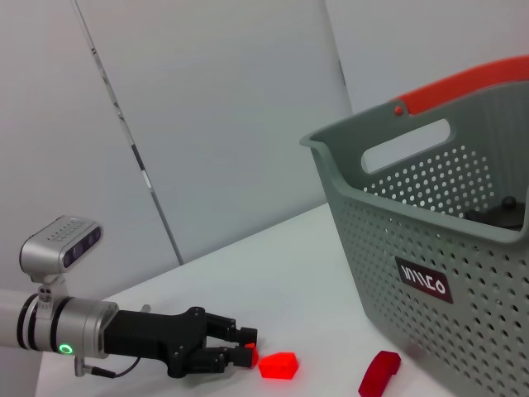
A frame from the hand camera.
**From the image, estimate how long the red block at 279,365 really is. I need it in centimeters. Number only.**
3.8

